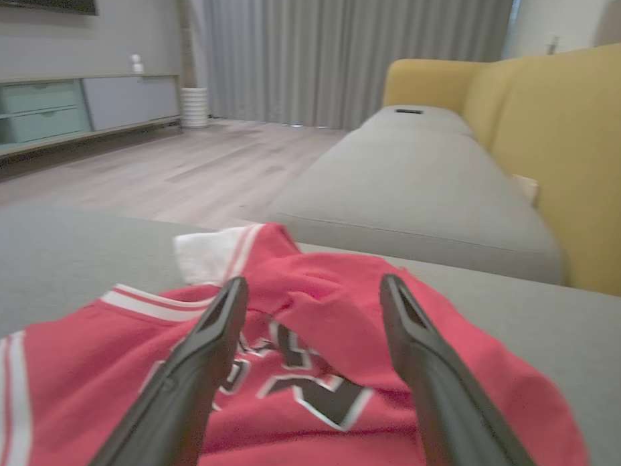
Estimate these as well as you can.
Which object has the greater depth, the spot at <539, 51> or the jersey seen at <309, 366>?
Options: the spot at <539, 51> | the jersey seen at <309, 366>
the spot at <539, 51>
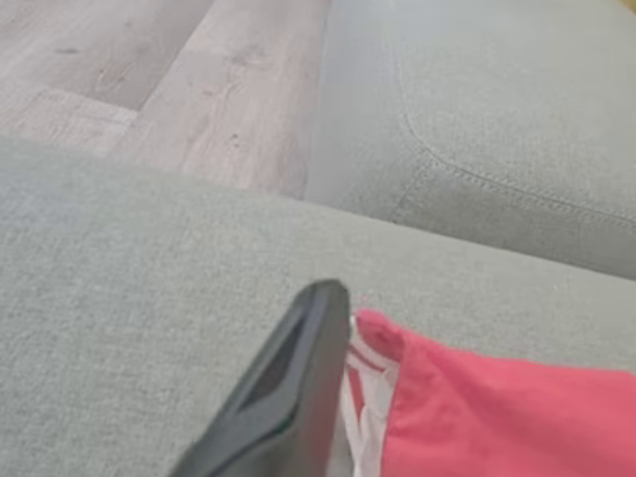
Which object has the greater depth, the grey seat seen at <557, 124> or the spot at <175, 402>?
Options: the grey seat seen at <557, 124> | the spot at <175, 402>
the grey seat seen at <557, 124>
